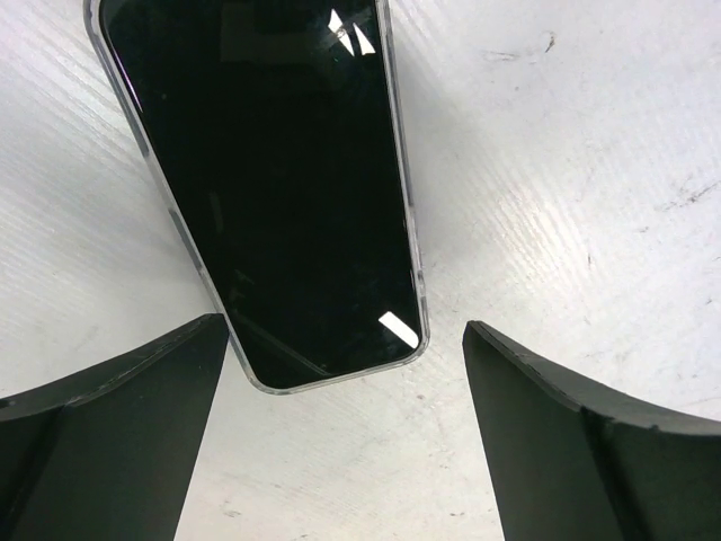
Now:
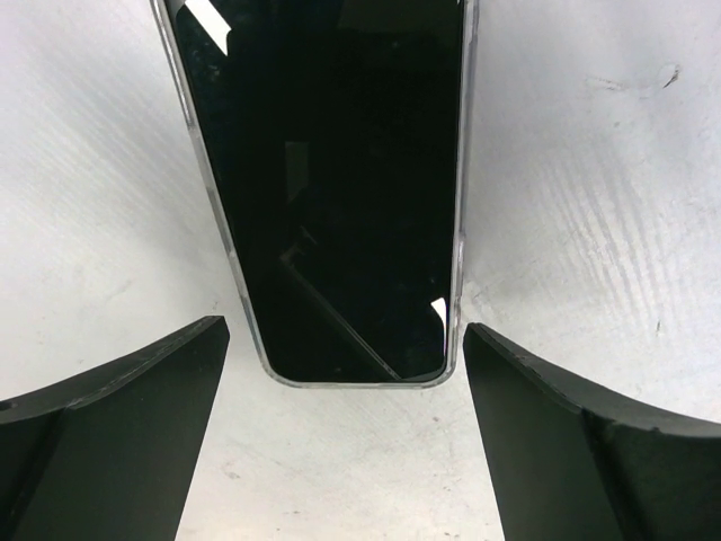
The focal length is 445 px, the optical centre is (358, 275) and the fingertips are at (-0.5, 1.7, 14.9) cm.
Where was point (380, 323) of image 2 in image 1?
[354, 310]
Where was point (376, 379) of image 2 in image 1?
[358, 367]
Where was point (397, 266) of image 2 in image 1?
[360, 251]
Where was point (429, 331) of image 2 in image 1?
[400, 307]
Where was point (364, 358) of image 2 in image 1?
[345, 349]
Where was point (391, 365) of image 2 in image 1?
[370, 350]
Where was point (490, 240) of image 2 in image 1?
[436, 212]
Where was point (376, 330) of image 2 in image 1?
[352, 317]
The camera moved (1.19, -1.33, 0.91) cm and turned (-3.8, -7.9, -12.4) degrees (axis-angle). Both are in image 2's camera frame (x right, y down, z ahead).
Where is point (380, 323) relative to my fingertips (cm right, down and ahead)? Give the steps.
In image 1: (354, 310)
Lens distortion: small
Corrected for the turn = (354, 310) rotated by (3.8, 7.9, 12.4) degrees = (411, 286)
Shift in y = 286 - 323 = -37 px
Pixels from centre = 286 - 275 = 11 px
Depth = (focal length * move down - pixels from centre * move ahead) / shift = (445 * (-1.33) - 11 * 0.91) / (-37) = (-591.85 - 10.01) / (-37) = -601.86 / (-37) = 16.3 cm
Right of the camera = (x - centre x) * depth / focal length = (380 - 358) * 16.3 / 445 = 0.8 cm
Down from the camera = (y - centre y) * depth / focal length = (323 - 275) * 16.3 / 445 = 1.8 cm
Offset = (right, down, depth) - fingertips = (0.8, 1.8, 16.3) - (-0.5, 1.7, 14.9) = (1.3, 0.1, 1.4) cm
Would closing now pinch that exact spot? maybe
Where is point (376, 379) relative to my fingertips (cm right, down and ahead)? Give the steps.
In image 1: (358, 367)
Lens distortion: small
Corrected for the turn = (358, 367) rotated by (3.8, 7.9, 12.4) degrees = (402, 342)
Shift in y = 342 - 379 = -37 px
Pixels from centre = 342 - 275 = 67 px
Depth = (focal length * move down - pixels from centre * move ahead) / shift = (445 * (-1.33) - 67 * 0.91) / (-37) = (-591.85 - 60.97) / (-37) = -652.82 / (-37) = 17.6 cm
Right of the camera = (x - centre x) * depth / focal length = (376 - 358) * 17.6 / 445 = 0.7 cm
Down from the camera = (y - centre y) * depth / focal length = (379 - 275) * 17.6 / 445 = 4.1 cm
Offset = (right, down, depth) - fingertips = (0.7, 4.1, 17.6) - (-0.5, 1.7, 14.9) = (1.2, 2.4, 2.7) cm
Would closing now pinch that exact spot? no
